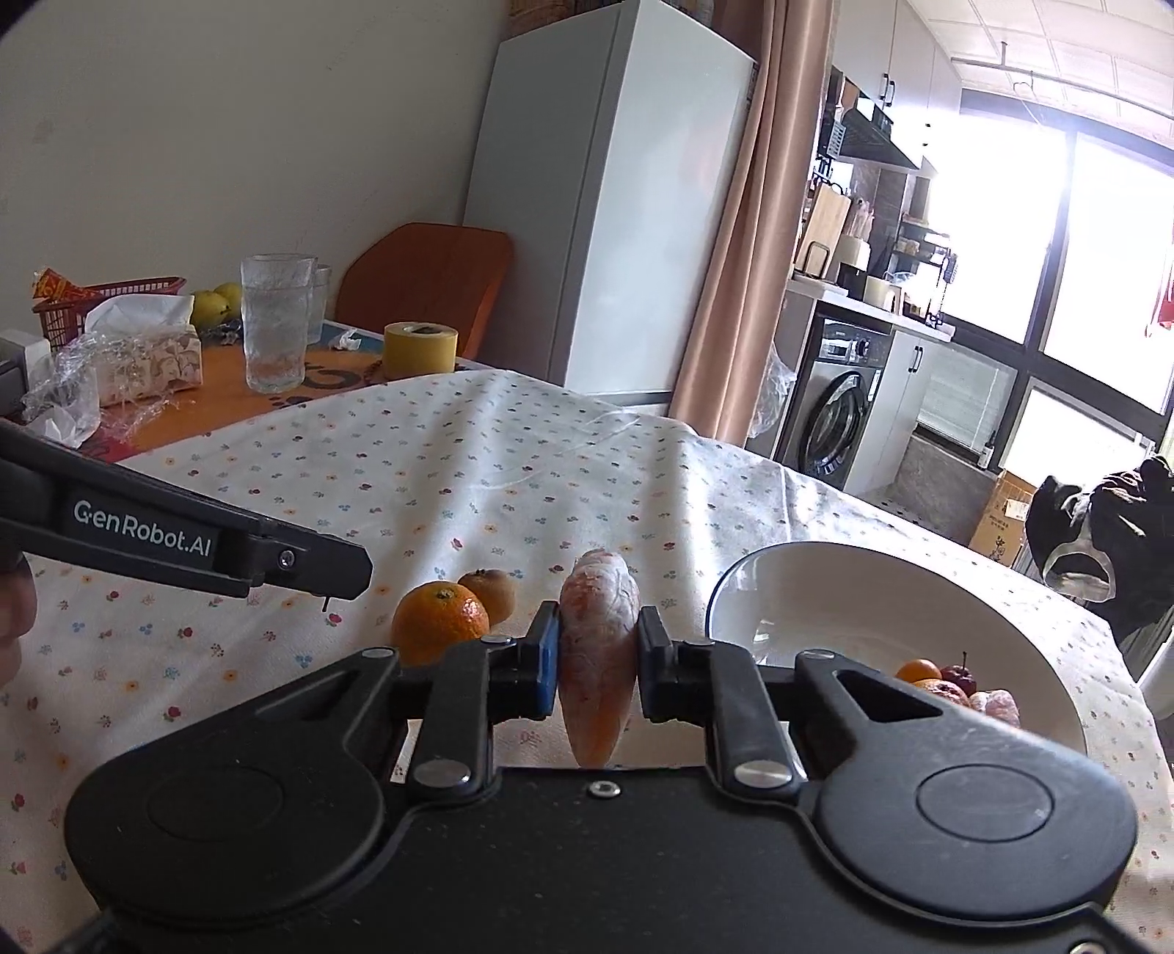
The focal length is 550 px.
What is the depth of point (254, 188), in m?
0.918
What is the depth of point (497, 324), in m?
1.176
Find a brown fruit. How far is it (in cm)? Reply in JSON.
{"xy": [495, 588], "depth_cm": 23.6}
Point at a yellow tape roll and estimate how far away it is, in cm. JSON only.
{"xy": [413, 349], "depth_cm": 52.0}
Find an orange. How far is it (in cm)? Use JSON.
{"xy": [442, 614], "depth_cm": 20.1}
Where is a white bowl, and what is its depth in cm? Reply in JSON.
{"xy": [874, 607], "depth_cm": 27.7}
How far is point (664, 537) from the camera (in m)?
0.334
